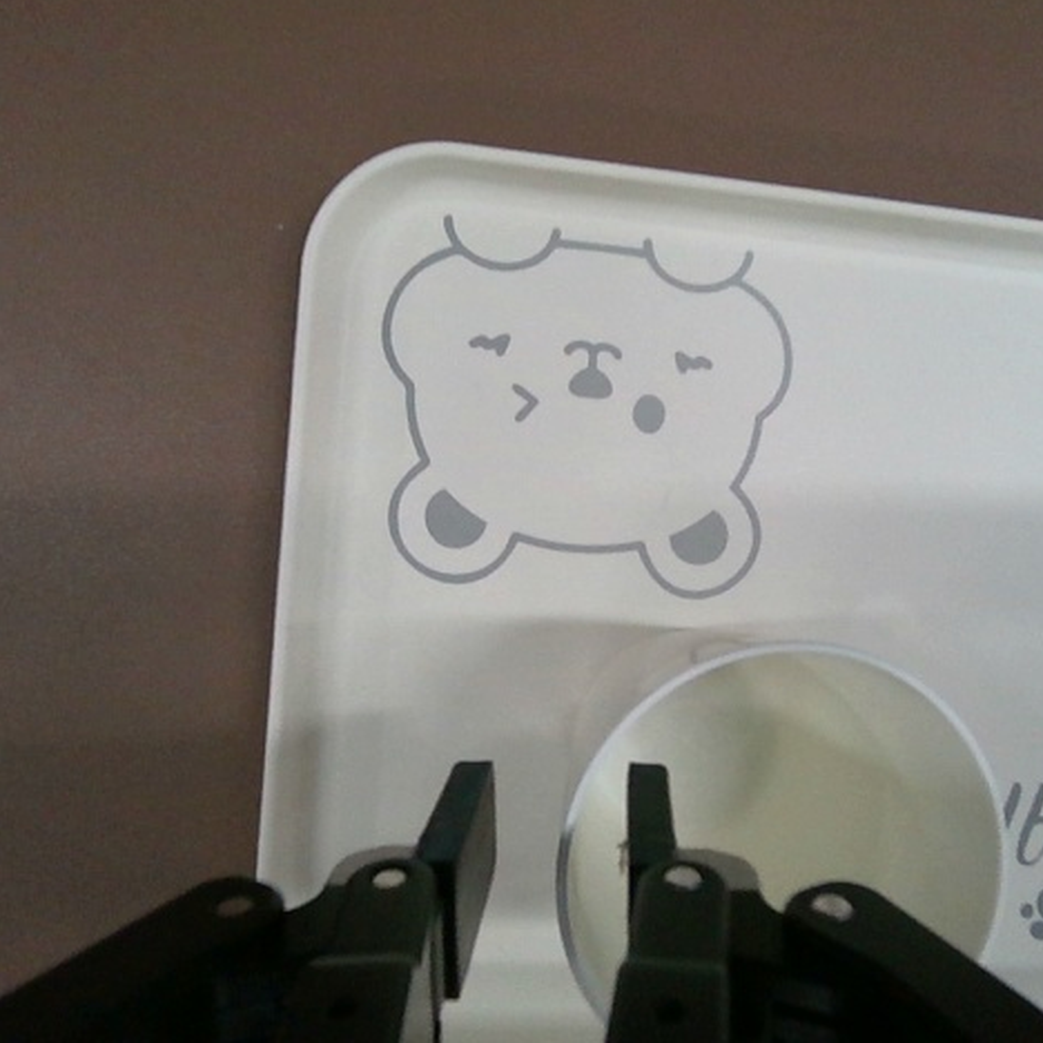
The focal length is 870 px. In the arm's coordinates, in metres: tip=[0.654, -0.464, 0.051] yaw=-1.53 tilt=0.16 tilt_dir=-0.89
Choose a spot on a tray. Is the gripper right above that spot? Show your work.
Tray: pixel (992, 453)
Going straight down, the gripper lands at: (556, 844)
Gap right in the image ~ 0.123 m
Gap up in the image ~ 0.078 m
Image right, in the arm's axes = (cos(yaw), sin(yaw)) = (cos(-1.53), sin(-1.53)) = (0.041, -0.999)
Image up, in the arm's axes = (-sin(yaw), cos(yaw)) = (0.999, 0.041)
Move = gap right * image right + gap up * image up = 0.123 * (0.041, -0.999) + 0.078 * (0.999, 0.041) = (0.083, -0.120) m
New position = tip + move = (0.654, -0.464) + (0.083, -0.120) = (0.737, -0.584) m
Distance to move = sqrt(0.083**2 + (-0.120)**2) = 0.146 m
Lined up (within 0.02 m)? 0.146 >= 0.02, so no
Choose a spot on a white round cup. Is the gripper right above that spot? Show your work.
White round cup: pixel (819, 765)
Going straight down, the gripper lands at: (556, 844)
Gap right in the image ~ 0.066 m
Gap up in the image ~ 0.000 m
Image right, in the arm's axes = (cos(yaw), sin(yaw)) = (cos(-1.53), sin(-1.53)) = (0.041, -0.999)
Image up, in the arm's axes = (-sin(yaw), cos(yaw)) = (0.999, 0.041)
Move = gap right * image right + gap up * image up = 0.066 * (0.041, -0.999) + 0.000 * (0.999, 0.041) = (0.003, -0.066) m
New position = tip + move = (0.654, -0.464) + (0.003, -0.066) = (0.657, -0.530) m
Distance to move = sqrt(0.003**2 + (-0.066)**2) = 0.066 m
Lined up (within 0.02 m)? 0.066 >= 0.02, so no
